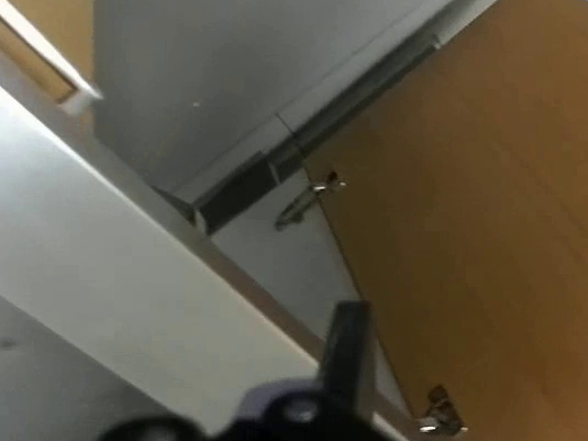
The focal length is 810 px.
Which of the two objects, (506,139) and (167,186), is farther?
(167,186)

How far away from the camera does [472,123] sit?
100.3cm

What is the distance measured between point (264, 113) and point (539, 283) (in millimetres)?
651

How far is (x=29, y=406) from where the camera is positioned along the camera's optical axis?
2.613 ft

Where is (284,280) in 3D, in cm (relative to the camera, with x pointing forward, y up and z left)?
(108.6, -8.0, 1.1)

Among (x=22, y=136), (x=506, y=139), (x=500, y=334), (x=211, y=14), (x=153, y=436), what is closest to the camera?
(x=153, y=436)

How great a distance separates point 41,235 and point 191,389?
0.396ft

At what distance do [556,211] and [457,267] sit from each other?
0.12m

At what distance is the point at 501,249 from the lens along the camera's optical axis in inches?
32.66

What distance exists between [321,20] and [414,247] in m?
0.47

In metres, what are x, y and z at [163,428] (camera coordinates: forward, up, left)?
(0.112, -0.028, 0.017)

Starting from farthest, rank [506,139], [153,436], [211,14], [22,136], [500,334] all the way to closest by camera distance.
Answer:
[211,14]
[506,139]
[500,334]
[22,136]
[153,436]

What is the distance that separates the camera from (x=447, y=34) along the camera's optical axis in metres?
1.29

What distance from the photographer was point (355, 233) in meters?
1.02

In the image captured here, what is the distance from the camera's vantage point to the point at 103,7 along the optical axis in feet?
3.90

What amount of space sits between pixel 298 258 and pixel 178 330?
668 mm

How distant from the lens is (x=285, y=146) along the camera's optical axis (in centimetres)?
132.0

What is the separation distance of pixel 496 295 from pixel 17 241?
0.52 m

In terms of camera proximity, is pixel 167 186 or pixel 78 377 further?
pixel 167 186

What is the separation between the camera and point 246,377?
458mm

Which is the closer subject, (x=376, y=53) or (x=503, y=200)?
(x=503, y=200)

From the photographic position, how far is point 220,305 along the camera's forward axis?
429mm

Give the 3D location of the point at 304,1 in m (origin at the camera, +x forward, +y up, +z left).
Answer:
(1.227, 0.326, -0.019)
